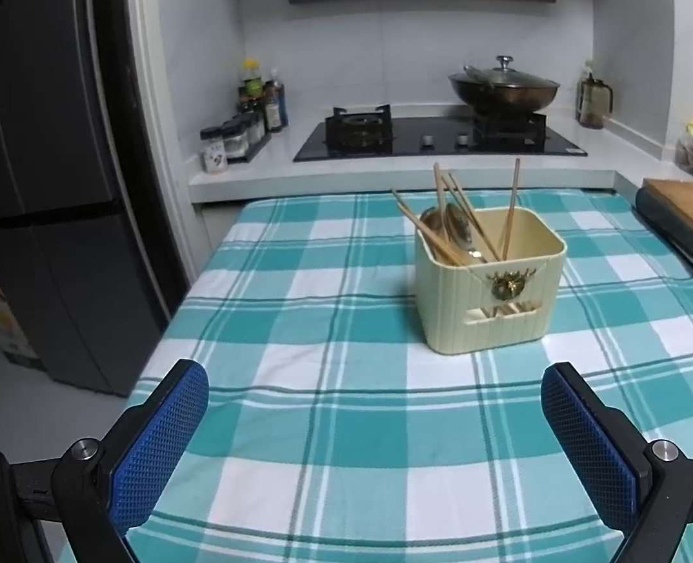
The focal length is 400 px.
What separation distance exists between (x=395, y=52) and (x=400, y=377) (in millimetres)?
1160

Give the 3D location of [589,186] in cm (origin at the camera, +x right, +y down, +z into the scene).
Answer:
(57.2, -21.8, 79.3)

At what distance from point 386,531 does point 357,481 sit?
0.190 ft

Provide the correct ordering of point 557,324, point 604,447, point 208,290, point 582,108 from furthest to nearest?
point 582,108 → point 208,290 → point 557,324 → point 604,447

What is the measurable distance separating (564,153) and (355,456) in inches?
34.68

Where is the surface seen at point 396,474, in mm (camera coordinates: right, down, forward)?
(44, 181, 340)

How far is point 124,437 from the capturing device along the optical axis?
0.075 meters

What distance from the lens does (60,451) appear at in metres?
1.136

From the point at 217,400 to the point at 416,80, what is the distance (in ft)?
4.002

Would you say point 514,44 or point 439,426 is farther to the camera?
point 514,44

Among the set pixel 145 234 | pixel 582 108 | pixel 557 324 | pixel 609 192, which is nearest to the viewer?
pixel 557 324

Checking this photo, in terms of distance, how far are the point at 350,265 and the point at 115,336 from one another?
940mm

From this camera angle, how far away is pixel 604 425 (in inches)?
2.90

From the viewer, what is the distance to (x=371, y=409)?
0.408 meters

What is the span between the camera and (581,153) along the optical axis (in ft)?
2.787

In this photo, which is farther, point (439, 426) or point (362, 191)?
point (362, 191)

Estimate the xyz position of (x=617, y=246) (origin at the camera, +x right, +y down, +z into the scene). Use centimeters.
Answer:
(49.2, -5.7, 60.3)

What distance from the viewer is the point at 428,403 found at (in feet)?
1.328

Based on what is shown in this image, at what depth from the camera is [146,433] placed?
0.079 meters

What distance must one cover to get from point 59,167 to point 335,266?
823 millimetres

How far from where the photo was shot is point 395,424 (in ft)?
1.274

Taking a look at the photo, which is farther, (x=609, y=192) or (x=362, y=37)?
(x=362, y=37)

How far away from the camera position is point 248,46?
47.37 inches
